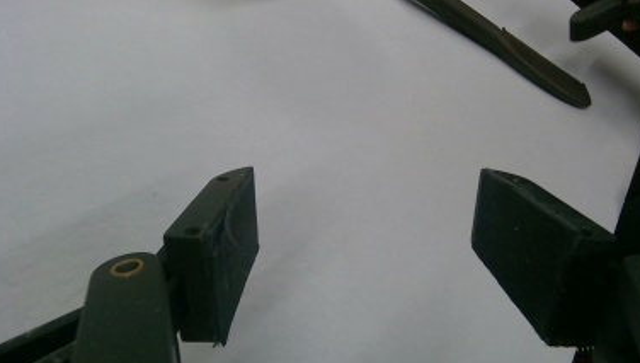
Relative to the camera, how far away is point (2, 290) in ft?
0.39

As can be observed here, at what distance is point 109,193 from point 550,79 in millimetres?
353

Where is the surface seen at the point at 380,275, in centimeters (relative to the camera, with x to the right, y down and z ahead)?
(2.8, 4.4, 17.1)

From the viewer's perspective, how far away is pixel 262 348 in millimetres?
137

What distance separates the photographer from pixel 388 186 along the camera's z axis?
0.664 feet

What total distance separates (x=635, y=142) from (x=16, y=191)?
45.9cm

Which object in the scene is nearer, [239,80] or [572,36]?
[239,80]

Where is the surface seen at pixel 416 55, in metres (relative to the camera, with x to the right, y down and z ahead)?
(0.073, -0.096, 0.280)

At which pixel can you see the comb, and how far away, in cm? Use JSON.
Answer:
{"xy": [497, 41], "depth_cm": 32.0}

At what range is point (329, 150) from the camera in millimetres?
200

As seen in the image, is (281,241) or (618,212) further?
(618,212)

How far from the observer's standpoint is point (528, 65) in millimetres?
322

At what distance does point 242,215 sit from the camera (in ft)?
0.30

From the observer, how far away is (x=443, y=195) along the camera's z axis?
214 millimetres

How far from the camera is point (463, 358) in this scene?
0.17 meters

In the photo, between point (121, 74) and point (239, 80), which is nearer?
point (121, 74)

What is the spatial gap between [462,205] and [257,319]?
0.14m

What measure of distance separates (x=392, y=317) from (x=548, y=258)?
0.326 ft
